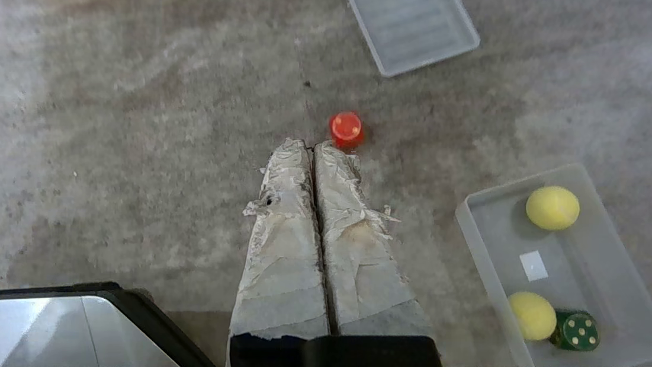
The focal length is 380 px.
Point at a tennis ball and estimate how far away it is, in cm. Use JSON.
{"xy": [552, 207], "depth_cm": 54.9}
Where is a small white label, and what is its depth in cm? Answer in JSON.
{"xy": [532, 260], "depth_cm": 58.7}
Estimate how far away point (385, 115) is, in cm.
66.2
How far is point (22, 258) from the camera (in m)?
0.675
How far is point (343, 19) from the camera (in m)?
0.712
